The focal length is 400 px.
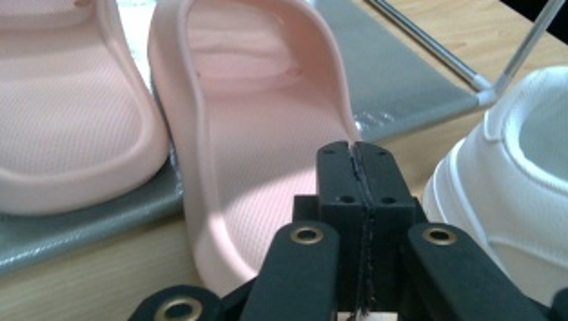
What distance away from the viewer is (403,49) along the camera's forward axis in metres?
0.351

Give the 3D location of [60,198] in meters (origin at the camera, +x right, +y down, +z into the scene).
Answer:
(-0.093, 0.016, 0.175)

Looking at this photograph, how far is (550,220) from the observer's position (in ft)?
0.456

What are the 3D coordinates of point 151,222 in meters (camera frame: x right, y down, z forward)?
(-0.064, 0.030, 0.198)

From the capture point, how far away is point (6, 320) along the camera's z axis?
159 mm

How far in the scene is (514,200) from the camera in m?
0.155

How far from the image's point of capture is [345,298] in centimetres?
8.3

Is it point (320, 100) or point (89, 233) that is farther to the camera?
point (320, 100)

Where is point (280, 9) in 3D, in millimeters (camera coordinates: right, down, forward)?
(-1, -77, 207)

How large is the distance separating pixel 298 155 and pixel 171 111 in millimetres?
68

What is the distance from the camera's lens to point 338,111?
0.209 meters

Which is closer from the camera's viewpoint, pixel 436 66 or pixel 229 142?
pixel 229 142

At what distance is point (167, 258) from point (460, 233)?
5.76 inches

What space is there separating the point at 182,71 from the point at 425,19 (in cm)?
32.2

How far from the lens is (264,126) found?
0.664 feet

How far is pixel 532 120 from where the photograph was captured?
174 millimetres

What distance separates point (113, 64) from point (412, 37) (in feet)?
0.905

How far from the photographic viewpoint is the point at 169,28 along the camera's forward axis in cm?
19.0

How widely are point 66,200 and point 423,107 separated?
23.7 cm

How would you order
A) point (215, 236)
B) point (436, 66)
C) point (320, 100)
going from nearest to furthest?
point (215, 236), point (320, 100), point (436, 66)

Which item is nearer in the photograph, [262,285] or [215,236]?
[262,285]

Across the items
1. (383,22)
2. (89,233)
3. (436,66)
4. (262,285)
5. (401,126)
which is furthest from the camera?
(383,22)

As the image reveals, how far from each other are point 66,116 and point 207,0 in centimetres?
8.7
